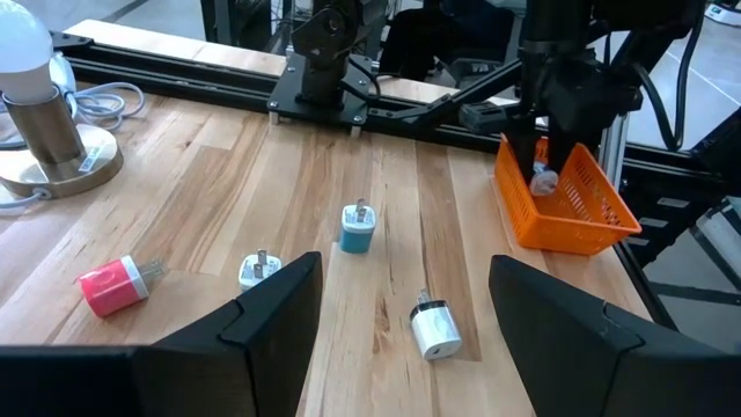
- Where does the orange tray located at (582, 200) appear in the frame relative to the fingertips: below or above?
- above
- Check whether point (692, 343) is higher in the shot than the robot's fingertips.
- no
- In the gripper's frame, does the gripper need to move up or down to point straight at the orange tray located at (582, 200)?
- down
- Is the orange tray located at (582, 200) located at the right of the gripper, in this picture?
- yes
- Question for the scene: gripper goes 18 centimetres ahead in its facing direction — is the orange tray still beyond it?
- yes
